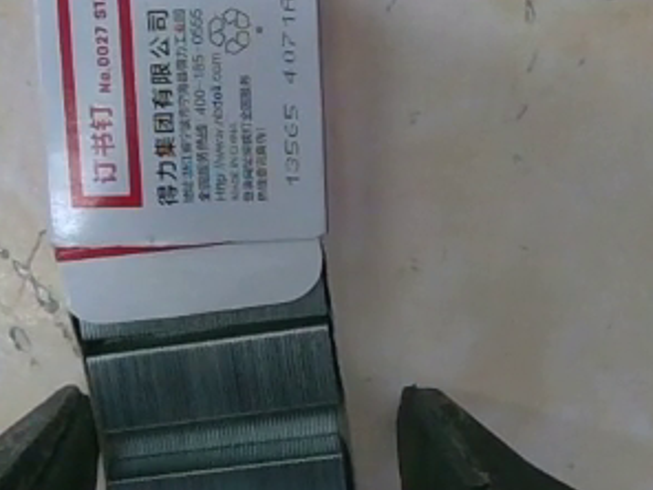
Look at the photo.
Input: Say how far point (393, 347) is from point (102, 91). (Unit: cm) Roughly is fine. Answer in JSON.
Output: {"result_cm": 6}
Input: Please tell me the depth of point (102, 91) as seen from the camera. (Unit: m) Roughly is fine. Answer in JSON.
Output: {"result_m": 0.13}
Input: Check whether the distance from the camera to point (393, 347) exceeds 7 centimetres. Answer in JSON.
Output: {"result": true}
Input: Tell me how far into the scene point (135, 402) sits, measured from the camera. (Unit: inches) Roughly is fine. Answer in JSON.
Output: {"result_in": 5}
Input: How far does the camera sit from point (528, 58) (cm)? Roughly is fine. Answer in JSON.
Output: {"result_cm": 14}
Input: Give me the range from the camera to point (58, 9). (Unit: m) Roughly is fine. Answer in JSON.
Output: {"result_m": 0.12}
